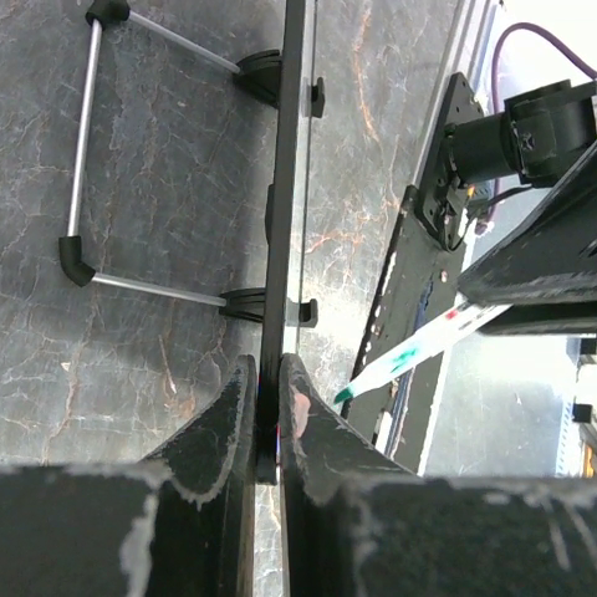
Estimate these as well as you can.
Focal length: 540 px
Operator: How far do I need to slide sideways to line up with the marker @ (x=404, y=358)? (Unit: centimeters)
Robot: 4.4 centimeters right or so.
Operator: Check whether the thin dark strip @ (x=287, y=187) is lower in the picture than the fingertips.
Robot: No.
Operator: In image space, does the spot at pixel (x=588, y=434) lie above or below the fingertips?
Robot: In the photo, the spot at pixel (x=588, y=434) is below the fingertips.
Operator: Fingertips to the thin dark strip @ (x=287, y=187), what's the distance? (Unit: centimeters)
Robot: Around 4.9 centimeters, I'd say.
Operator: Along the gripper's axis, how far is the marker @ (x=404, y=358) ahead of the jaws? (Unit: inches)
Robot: 0.6 inches from the fingertips.
